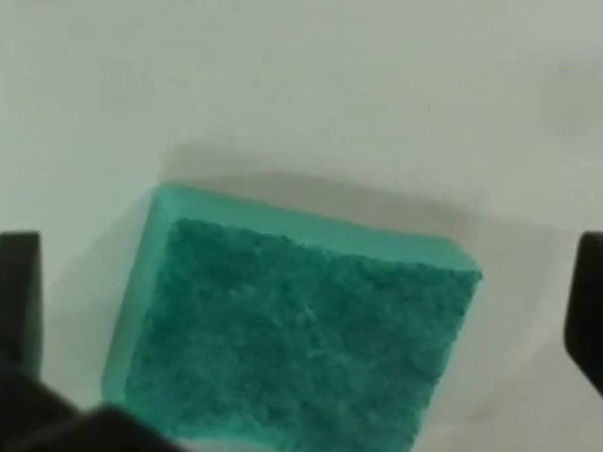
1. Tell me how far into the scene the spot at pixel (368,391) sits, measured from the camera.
25.2 cm
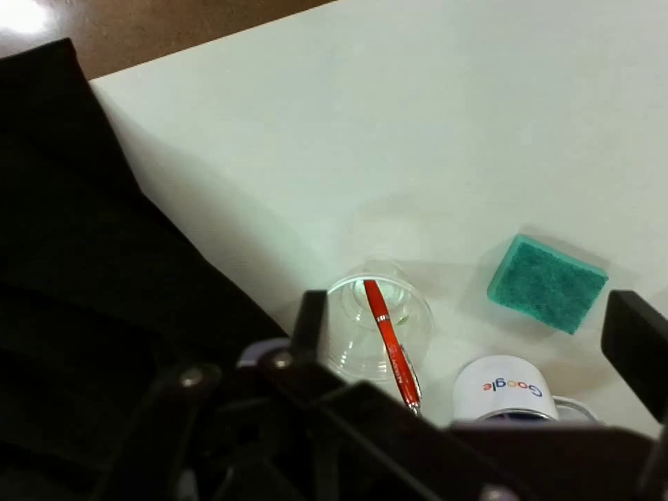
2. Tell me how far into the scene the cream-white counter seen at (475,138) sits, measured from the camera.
39.6 cm
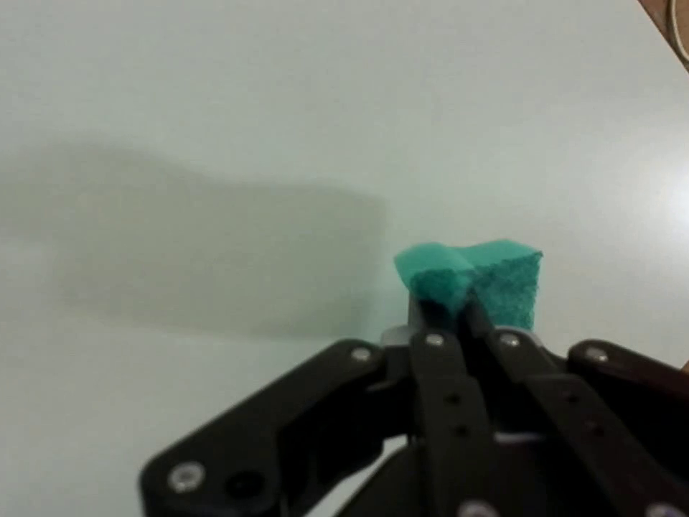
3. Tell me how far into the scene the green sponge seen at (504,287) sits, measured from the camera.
16.4 cm
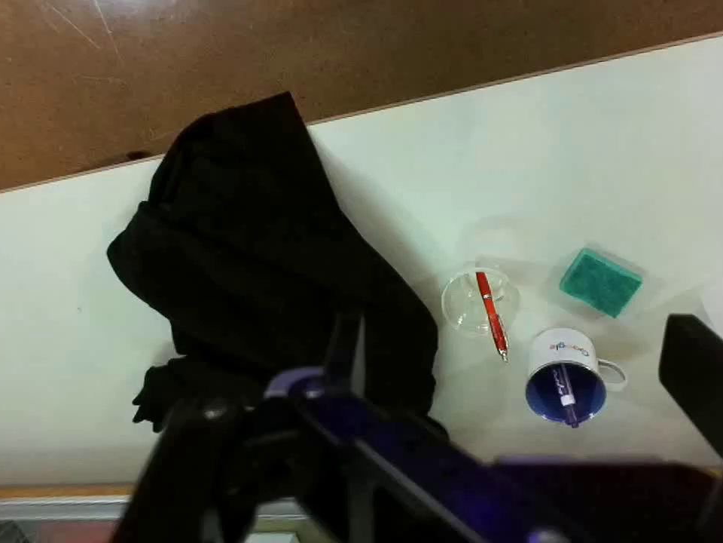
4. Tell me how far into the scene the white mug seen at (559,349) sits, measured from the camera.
67.5 cm
